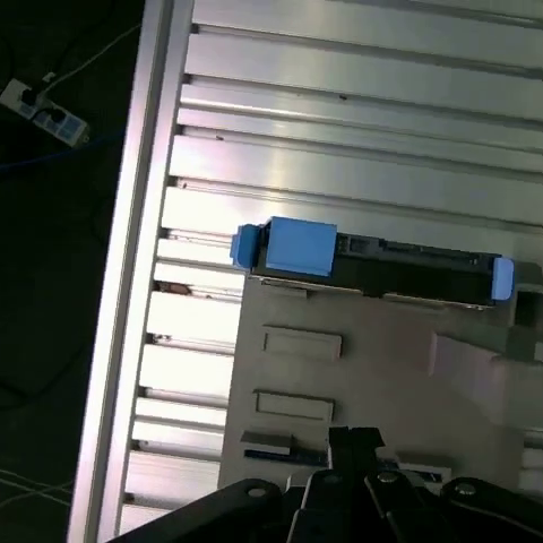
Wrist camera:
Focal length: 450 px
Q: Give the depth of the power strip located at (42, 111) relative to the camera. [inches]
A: About 44.4 inches.
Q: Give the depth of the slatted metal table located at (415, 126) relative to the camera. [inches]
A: About 13.4 inches.
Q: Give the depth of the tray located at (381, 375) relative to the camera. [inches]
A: About 12.8 inches.
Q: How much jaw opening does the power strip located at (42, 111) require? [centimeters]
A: 7.2 centimeters or so.
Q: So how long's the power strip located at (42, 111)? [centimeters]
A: close to 24.2 centimeters
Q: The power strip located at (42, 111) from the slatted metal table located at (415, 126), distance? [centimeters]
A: The distance is about 115.1 centimeters.
